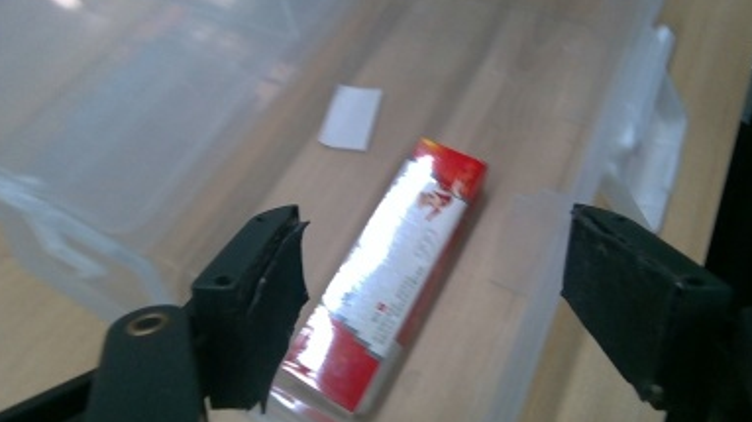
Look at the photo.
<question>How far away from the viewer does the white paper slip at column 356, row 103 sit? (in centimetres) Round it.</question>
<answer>30 centimeters</answer>
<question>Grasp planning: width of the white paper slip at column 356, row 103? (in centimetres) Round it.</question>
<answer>3 centimeters</answer>
